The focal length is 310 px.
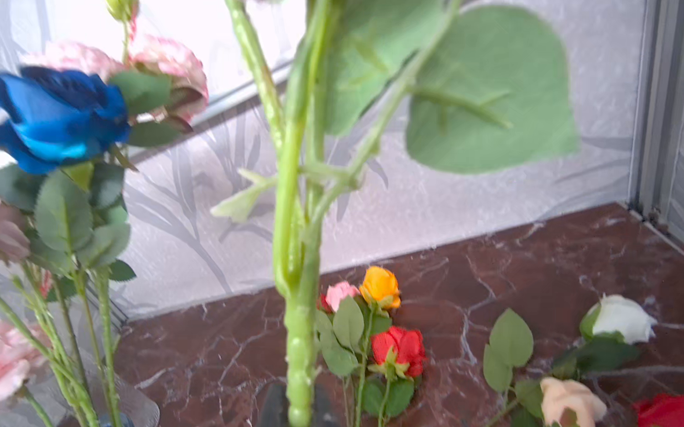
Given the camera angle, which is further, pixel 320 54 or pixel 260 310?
pixel 260 310

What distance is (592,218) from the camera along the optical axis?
0.558 meters

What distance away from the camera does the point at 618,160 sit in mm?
561

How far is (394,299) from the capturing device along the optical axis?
536mm

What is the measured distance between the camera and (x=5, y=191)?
0.165m

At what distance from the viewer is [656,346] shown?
39.5 cm

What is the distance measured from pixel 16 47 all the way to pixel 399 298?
79.5 centimetres

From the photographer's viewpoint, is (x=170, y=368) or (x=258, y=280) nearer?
(x=170, y=368)

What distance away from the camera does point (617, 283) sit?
18.23 inches

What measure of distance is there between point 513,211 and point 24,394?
70.5 centimetres

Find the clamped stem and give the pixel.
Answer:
[292,230]

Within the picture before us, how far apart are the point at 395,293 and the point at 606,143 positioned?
0.385 meters

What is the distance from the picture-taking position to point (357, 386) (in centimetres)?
44.8

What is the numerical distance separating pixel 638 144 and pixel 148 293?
3.432ft

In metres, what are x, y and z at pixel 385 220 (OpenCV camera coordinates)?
(0.080, 0.015, 0.636)

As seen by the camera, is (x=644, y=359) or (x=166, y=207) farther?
(x=166, y=207)

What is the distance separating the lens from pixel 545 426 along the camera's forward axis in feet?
1.109

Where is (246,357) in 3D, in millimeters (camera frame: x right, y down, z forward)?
(-182, 254, 552)
